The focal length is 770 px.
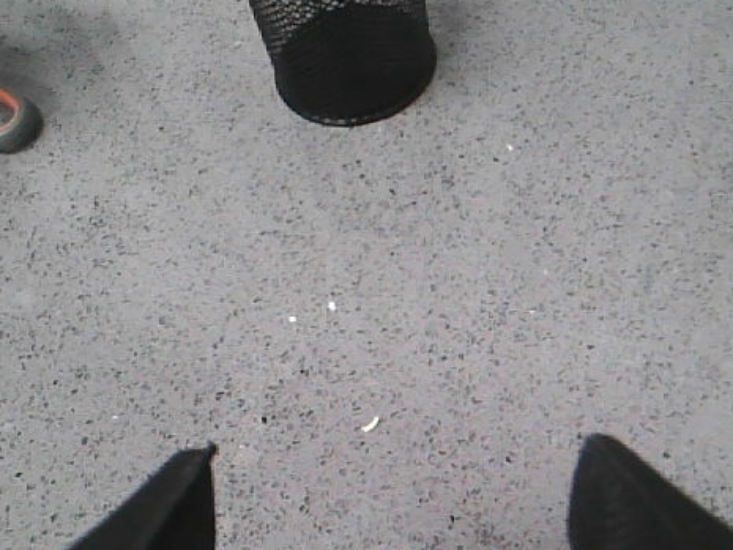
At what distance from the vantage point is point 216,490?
28.6 cm

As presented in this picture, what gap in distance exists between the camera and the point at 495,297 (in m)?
0.32

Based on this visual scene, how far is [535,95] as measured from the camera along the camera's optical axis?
368 mm

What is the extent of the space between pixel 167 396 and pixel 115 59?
0.21 m

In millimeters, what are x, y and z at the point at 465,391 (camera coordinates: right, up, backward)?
(38, -45, -297)

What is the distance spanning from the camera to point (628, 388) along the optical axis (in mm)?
287

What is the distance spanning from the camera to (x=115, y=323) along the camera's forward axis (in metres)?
0.34

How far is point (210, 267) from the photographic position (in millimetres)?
346

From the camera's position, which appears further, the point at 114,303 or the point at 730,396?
the point at 114,303

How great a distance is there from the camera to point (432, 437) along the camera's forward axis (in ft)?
0.95

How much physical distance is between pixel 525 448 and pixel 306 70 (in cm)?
19.6

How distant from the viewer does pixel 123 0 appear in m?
0.45

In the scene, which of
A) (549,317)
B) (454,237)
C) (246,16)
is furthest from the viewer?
(246,16)

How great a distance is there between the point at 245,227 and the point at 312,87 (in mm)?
74

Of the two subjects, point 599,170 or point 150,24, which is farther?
point 150,24

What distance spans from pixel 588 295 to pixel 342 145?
13.7 centimetres

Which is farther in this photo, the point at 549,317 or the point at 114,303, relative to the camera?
the point at 114,303

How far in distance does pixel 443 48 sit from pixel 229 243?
0.490 ft

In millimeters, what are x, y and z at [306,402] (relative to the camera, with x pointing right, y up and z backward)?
(-24, -50, -305)

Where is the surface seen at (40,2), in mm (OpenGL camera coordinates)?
(-188, 157, -461)

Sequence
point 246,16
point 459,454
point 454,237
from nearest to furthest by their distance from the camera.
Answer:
point 459,454 → point 454,237 → point 246,16

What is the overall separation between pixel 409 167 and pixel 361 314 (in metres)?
0.08

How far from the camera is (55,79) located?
1.396 feet
